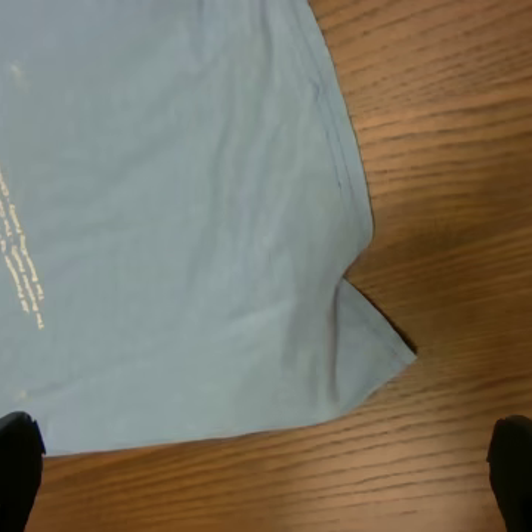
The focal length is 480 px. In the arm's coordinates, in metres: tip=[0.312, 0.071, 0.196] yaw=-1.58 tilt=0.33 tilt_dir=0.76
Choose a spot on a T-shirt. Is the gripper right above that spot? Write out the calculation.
T-shirt: at (83, 209)
Going straight down, the gripper lands at: (345, 258)
Error right in the picture ≈ -0.180 m
Error up in the picture ≈ 0.025 m
Picture right, in the arm's axes = (cos(yaw), sin(yaw)) = (cos(-1.58), sin(-1.58)) = (-0.009, -1.000)
Picture up, in the arm's axes = (-sin(yaw), cos(yaw)) = (1.000, -0.009)
Move = error right * picture right + error up * picture up = -0.180 * (-0.009, -1.000) + 0.025 * (1.000, -0.009) = (0.027, 0.180) m
New position = tip + move = (0.312, 0.071) + (0.027, 0.180) = (0.339, 0.251) m
Length of the move = sqrt(0.027^2 + 0.180^2) = 0.182 m
Lined up (within 0.02 m)? 0.182 >= 0.02, so no
